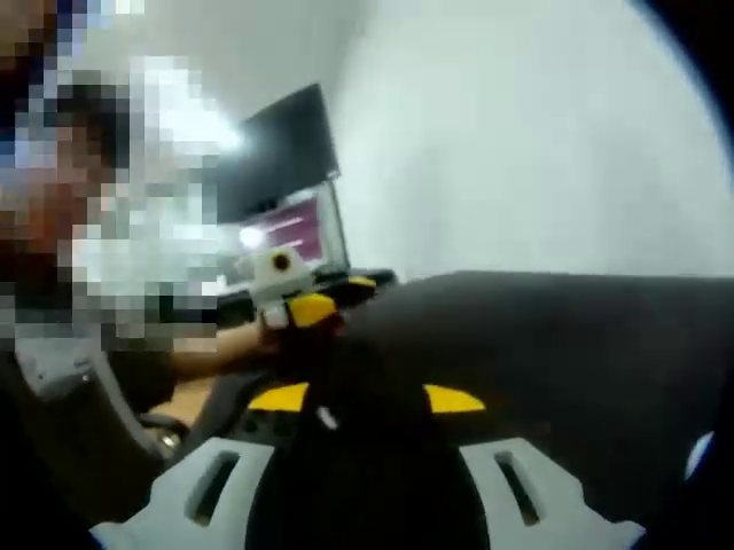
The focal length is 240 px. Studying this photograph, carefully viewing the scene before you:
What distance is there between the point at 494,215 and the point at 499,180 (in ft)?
0.356

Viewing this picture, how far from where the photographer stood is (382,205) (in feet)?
4.392

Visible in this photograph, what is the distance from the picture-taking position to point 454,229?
82.2 cm

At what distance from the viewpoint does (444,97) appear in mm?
607

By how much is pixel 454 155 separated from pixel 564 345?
69.9cm

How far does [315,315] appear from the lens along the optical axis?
0.209m

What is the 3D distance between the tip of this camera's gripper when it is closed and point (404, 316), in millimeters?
302

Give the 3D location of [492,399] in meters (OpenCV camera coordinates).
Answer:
(0.090, 0.089, 0.143)

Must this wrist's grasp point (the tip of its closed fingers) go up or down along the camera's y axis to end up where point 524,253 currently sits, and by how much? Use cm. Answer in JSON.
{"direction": "up", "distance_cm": 11.6}

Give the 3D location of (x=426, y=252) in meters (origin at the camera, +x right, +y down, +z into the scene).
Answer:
(0.257, -0.106, 1.055)

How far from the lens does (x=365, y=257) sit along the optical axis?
1893mm

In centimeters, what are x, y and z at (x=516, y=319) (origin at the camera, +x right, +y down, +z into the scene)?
(19.7, 5.7, 27.6)

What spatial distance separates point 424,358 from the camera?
0.245 meters

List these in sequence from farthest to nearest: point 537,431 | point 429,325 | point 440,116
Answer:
point 440,116 > point 429,325 > point 537,431

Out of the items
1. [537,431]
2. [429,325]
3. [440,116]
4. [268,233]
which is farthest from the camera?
[268,233]

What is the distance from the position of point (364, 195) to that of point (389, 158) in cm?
49.1

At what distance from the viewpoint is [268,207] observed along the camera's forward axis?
2.791ft

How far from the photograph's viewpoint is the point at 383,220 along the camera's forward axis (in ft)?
4.536

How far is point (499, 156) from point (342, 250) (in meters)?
2.079

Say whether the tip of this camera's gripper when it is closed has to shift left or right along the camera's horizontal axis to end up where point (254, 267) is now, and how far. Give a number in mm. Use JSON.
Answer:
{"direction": "left", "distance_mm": 153}

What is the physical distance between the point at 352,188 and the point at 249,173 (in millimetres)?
1048

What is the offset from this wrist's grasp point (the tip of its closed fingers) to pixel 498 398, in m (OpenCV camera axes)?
(0.083, 0.033, 0.014)

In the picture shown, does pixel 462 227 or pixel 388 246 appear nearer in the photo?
pixel 462 227

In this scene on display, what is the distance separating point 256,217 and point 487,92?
902mm

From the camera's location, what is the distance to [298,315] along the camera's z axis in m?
0.212

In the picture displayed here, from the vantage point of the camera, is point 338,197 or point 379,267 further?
point 338,197

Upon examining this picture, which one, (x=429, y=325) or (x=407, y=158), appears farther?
(x=407, y=158)
